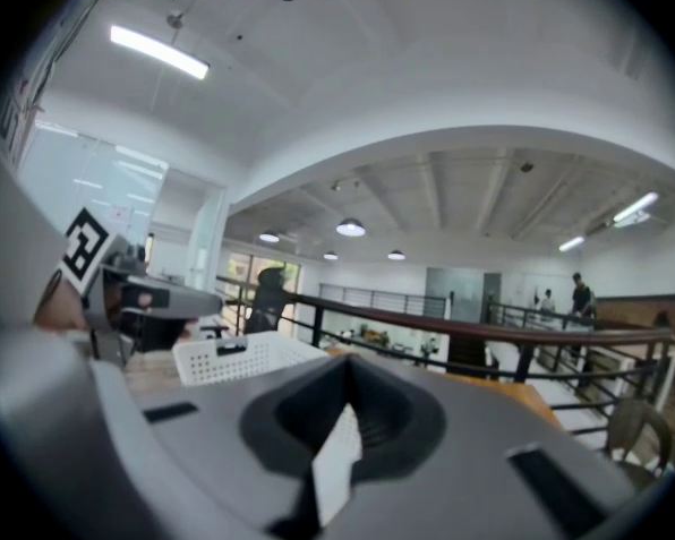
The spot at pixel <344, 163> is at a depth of 1.354 m.
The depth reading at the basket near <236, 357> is 0.332 m.
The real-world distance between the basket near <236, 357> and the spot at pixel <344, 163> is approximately 1.555 m.
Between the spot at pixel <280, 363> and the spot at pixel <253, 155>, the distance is 3.487 m.
